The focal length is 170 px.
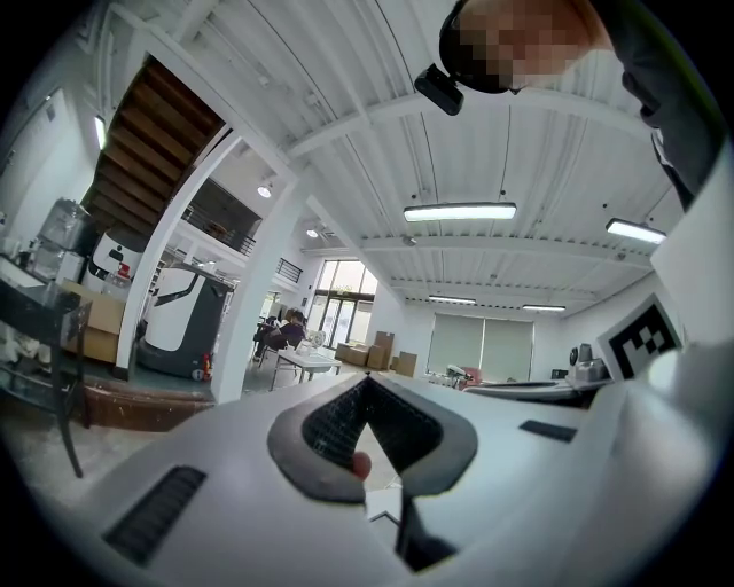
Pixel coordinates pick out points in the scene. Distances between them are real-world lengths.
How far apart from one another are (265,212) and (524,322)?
10.414m

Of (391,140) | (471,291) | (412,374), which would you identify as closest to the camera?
(391,140)

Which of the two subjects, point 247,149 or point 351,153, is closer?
point 351,153

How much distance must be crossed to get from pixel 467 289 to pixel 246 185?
7.853m

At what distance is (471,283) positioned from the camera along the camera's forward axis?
3.645 meters

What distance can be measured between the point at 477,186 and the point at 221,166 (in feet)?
23.935

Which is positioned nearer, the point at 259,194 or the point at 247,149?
the point at 247,149

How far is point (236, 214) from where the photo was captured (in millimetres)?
5676

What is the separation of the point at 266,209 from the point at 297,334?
625.6 cm

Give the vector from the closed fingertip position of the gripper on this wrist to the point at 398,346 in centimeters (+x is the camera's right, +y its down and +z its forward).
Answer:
(106.9, 184.5, 538.1)

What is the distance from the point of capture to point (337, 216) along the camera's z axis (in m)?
2.307

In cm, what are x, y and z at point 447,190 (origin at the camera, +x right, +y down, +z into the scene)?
(91.4, -110.0, 167.6)

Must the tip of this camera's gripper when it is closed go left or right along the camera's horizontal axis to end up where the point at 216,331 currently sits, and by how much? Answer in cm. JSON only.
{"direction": "left", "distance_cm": 149.2}

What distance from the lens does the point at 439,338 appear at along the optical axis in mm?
5266

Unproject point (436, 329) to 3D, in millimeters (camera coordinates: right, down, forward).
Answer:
(2317, 1328, 5383)

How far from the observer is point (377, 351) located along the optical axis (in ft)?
17.283

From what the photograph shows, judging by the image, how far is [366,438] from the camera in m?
1.625

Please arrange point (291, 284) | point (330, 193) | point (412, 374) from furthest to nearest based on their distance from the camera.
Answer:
point (291, 284), point (412, 374), point (330, 193)

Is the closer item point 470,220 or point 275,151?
point 275,151

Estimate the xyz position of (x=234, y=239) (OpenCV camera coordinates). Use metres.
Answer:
(-5.188, -1.993, 5.762)

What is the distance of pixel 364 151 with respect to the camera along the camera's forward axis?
1.474 metres

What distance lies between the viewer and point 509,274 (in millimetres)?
2831

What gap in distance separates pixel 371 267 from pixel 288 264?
439.8 centimetres

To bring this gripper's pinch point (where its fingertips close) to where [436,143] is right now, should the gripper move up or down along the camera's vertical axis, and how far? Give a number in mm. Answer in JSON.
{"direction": "up", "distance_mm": 1364}

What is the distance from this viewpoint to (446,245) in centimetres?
234.9

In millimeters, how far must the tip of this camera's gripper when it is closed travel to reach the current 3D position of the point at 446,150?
1900

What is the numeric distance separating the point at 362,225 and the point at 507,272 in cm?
286.9
